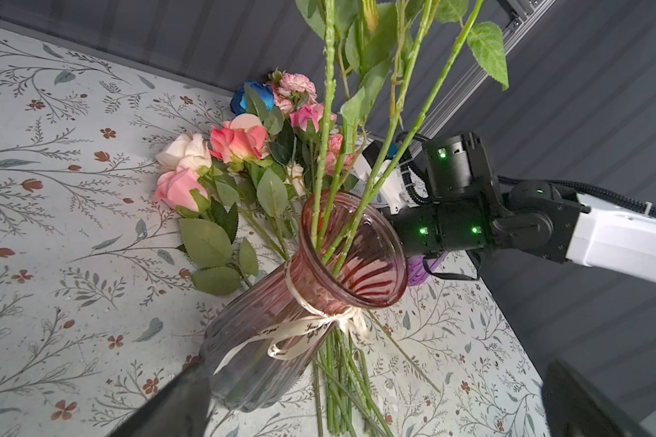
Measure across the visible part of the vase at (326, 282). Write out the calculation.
Actual size: about 22.2 cm
Edge pixels: (227, 408), (381, 214)
Size in pixels = sqrt((381 - 227)^2 + (408 - 214)^2) = 248 px
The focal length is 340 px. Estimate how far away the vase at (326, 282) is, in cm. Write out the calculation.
Distance from the camera = focal length * actual size / size in pixels = 340 * 22.2 / 248 = 30.4 cm
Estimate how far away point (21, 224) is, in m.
0.315
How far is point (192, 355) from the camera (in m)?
0.338
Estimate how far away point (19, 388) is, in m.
0.253
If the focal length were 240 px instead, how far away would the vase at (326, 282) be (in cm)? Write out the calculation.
Distance from the camera = focal length * actual size / size in pixels = 240 * 22.2 / 248 = 21.5 cm
